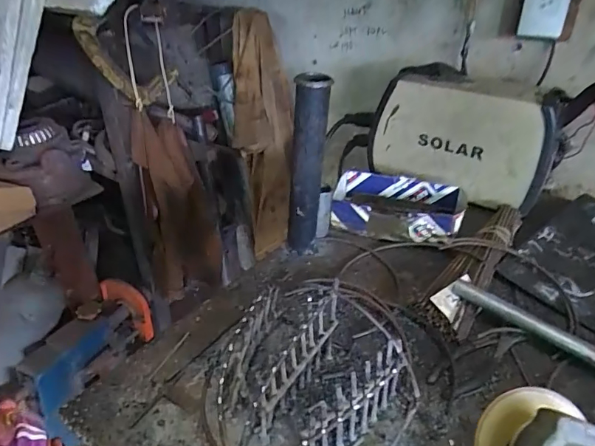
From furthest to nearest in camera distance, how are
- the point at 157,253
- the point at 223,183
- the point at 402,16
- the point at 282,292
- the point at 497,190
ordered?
the point at 223,183
the point at 157,253
the point at 402,16
the point at 497,190
the point at 282,292

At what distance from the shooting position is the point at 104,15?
3.098ft

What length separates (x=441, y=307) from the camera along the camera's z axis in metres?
0.62

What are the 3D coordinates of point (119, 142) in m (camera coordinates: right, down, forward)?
(-0.476, -0.216, 1.168)

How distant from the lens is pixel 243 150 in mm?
1187

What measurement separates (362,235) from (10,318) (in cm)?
94.7

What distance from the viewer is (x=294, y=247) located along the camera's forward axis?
0.76 metres

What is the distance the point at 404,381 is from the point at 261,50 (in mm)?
920

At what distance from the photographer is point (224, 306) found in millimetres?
641

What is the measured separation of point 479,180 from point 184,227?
75.0cm

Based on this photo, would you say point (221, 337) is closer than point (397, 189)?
Yes

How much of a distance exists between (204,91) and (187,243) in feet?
1.70

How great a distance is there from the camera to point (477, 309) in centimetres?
63.6

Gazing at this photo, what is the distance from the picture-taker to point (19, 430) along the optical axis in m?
0.28

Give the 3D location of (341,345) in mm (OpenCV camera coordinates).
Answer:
(59, 165, 591)

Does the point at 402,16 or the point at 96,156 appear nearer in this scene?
the point at 402,16

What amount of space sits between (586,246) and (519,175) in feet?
0.54

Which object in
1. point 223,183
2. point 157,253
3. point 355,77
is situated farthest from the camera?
point 223,183

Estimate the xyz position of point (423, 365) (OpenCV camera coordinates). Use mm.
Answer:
(163, 184, 566)

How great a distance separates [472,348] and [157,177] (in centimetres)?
82.0

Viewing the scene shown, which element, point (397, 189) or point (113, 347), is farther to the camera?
point (113, 347)

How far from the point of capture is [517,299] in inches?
26.54

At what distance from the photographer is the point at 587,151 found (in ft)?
2.96
